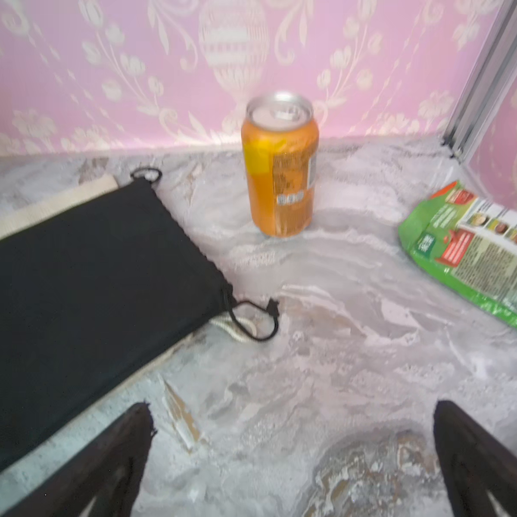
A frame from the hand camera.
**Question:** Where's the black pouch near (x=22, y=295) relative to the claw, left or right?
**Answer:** left

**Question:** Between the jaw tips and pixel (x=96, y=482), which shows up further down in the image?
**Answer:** pixel (x=96, y=482)

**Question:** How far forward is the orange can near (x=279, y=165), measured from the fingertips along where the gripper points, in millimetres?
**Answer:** 172mm

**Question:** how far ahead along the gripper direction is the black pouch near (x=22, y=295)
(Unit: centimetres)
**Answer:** 13.8cm

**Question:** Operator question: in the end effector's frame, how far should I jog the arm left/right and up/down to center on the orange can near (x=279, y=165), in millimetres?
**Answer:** left: 8mm / up: 44mm

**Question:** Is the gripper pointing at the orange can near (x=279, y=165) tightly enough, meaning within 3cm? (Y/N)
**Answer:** N

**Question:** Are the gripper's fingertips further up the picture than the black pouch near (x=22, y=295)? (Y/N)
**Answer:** N

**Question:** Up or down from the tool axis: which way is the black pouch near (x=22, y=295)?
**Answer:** down

